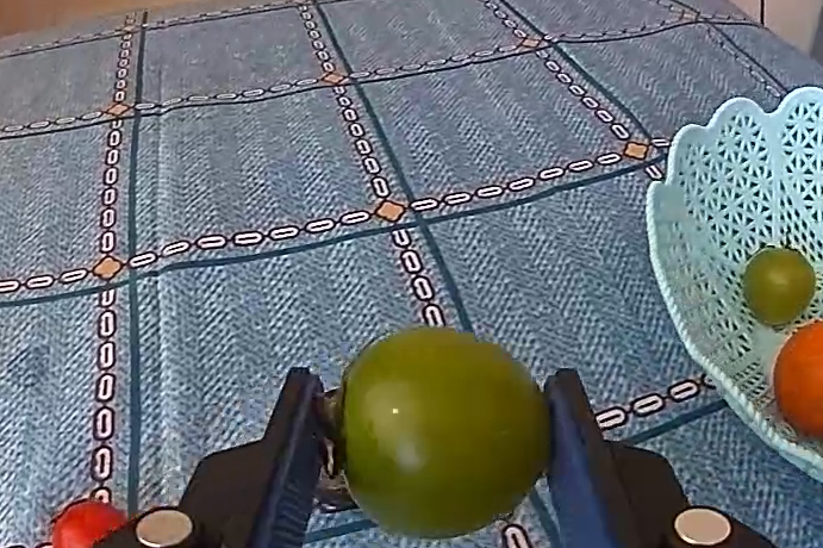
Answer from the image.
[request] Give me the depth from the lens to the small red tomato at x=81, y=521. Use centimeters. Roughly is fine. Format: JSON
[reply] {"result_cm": 18}
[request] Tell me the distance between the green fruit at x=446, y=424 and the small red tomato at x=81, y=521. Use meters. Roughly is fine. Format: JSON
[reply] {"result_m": 0.14}
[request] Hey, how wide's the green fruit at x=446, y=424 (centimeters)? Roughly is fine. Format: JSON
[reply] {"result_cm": 3}
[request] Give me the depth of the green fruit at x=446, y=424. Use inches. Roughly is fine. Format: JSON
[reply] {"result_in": 4}
